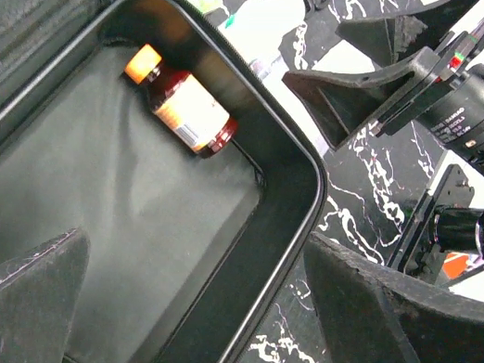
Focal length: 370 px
A gripper closing on the brown bottle at (181, 102) needs an opening of about 0.042 metres.
The brown bottle at (181, 102) appears at a camera distance of 0.287 metres.
Judging from the image, the brown bottle at (181, 102) is about 0.099 metres long.
The real-world distance between the white bottle at (255, 29) and the brown bottle at (181, 102) is approximately 0.085 metres.
The distance between the lens and the white bottle at (255, 29) is 0.292 metres.
